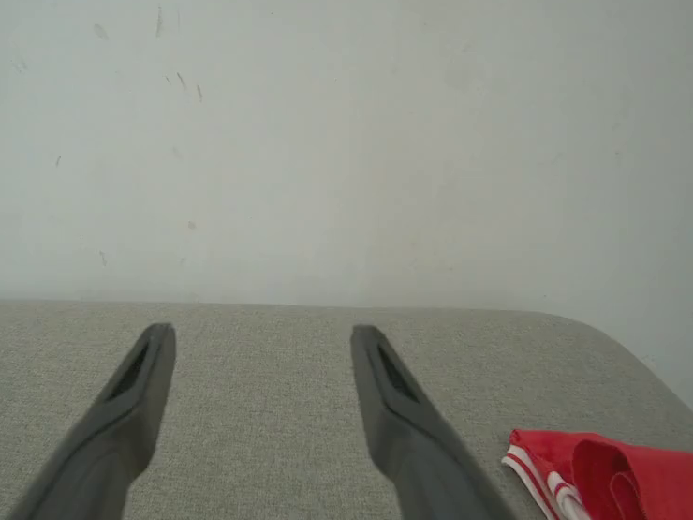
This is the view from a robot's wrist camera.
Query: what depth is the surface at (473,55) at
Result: 19.1 inches
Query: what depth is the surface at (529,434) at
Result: 11.9 inches
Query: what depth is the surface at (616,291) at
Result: 24.3 inches
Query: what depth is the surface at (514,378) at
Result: 15.2 inches
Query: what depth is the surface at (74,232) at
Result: 21.4 inches
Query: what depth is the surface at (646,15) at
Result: 18.9 inches
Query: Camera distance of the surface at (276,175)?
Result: 20.8 inches
